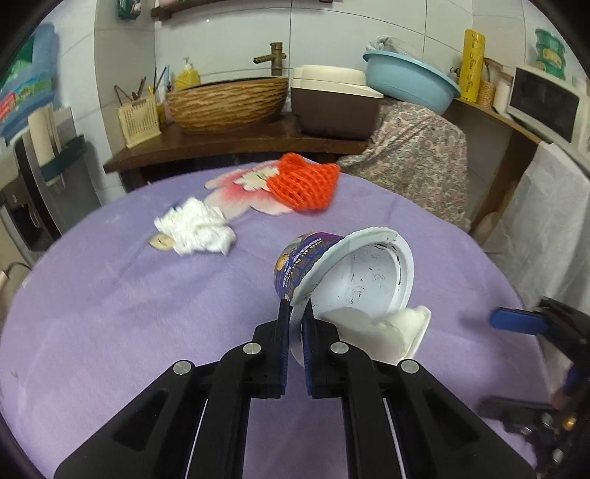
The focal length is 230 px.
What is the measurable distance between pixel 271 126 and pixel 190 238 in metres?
0.497

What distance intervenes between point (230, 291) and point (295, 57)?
36.63 inches

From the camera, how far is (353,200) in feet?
0.907

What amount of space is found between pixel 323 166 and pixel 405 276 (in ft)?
0.531

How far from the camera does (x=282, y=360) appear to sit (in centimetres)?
7.2

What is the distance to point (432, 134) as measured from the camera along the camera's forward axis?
0.481m

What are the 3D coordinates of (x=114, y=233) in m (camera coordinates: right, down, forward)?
(-0.237, -0.017, 0.226)

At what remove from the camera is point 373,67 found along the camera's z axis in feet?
1.654

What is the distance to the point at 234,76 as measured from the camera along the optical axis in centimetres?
70.5

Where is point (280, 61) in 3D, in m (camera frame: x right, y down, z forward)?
(-0.055, -0.687, 0.626)

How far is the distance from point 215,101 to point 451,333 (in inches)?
24.69

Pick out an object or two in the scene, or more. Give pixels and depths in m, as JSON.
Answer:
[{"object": "purple tablecloth", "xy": [111, 295], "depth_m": 0.166}, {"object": "blue bowl", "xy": [409, 83], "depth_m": 0.454}, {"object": "wooden counter", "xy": [229, 144], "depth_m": 0.500}, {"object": "brown box", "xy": [336, 111], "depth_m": 0.441}, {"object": "wicker-look basin", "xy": [225, 103], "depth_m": 0.459}, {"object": "white paper cup", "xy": [369, 280], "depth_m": 0.142}]

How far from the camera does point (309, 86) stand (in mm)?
410

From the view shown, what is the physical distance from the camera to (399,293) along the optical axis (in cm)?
13.8

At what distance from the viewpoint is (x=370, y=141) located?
0.511 m

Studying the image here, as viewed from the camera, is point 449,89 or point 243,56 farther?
point 243,56

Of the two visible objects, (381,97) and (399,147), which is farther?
(399,147)

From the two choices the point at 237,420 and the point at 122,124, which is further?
the point at 122,124
